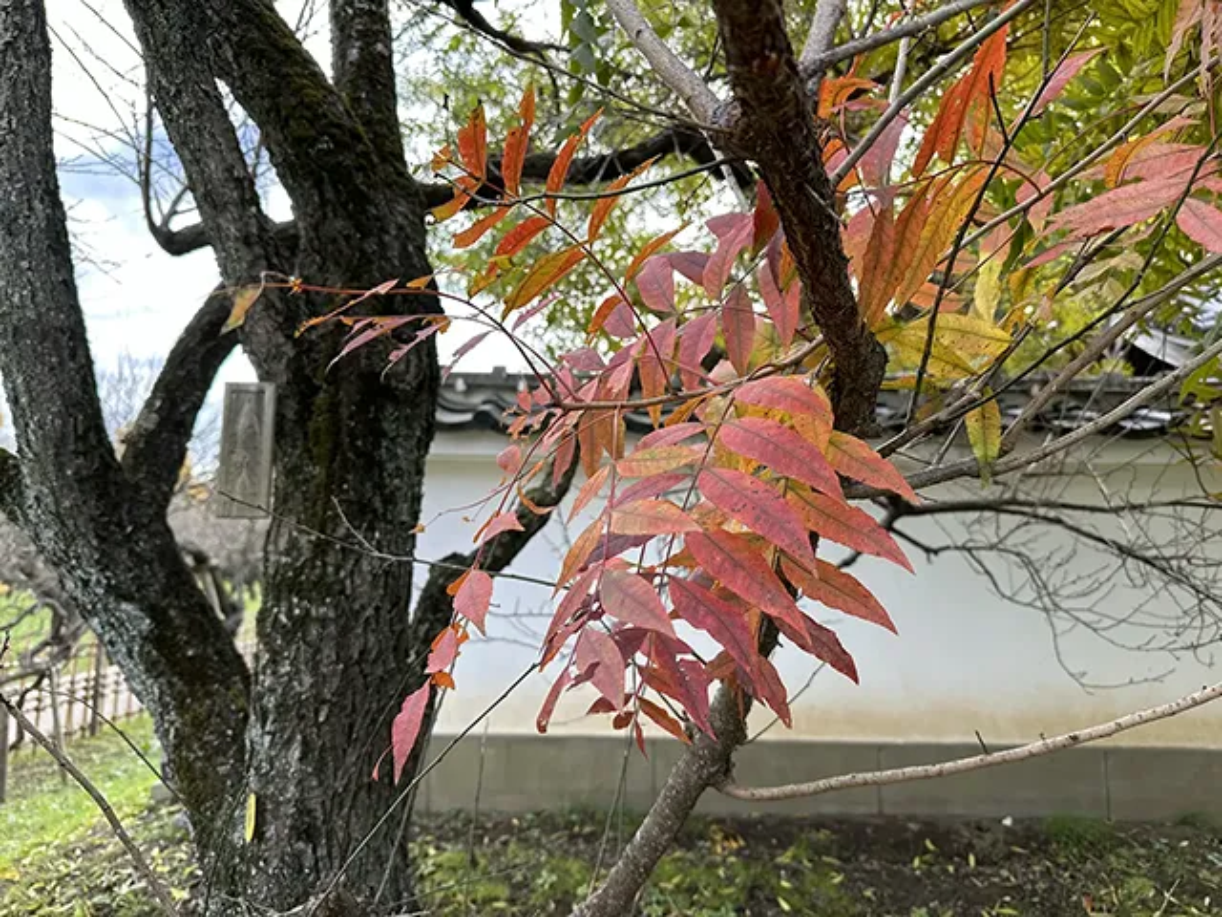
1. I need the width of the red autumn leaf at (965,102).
0.024 m.
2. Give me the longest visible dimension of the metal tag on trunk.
0.160 m.
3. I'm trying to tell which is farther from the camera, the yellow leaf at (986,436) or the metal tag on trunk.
The metal tag on trunk.
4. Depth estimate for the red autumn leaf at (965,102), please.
0.419 m.
